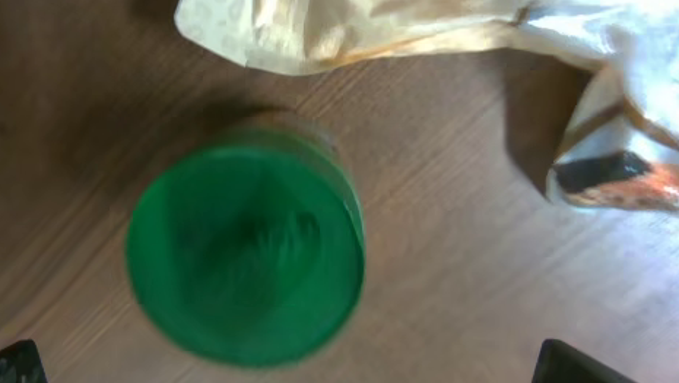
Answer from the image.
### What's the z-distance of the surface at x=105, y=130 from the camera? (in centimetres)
Maybe 19.7 centimetres.

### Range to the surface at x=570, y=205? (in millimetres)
The depth is 210 millimetres.

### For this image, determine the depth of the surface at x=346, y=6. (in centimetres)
Looks like 15.2 centimetres.

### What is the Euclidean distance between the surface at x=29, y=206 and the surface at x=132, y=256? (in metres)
I get 0.121 metres.

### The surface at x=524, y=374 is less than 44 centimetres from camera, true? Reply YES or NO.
YES

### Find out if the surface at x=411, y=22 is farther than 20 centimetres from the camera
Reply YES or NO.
NO

